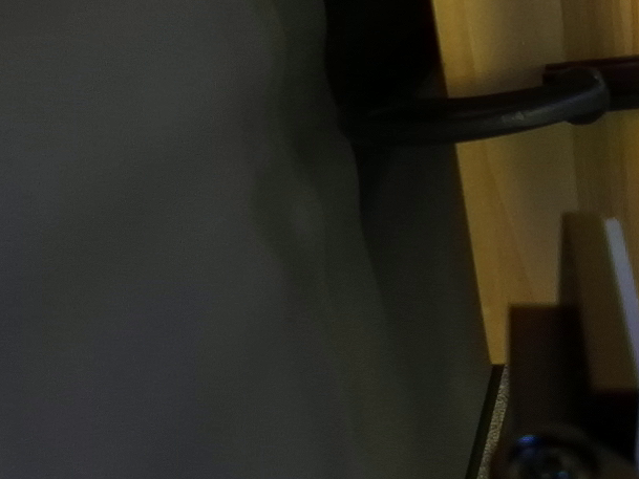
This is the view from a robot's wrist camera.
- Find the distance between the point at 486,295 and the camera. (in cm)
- about 56.5 cm
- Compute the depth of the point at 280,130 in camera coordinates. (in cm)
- about 57.5 cm
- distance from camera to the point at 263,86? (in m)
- about 0.559 m
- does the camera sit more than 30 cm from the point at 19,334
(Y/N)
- Y
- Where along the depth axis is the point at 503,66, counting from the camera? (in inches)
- about 20.1 in
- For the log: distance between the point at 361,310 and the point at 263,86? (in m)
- about 0.156 m
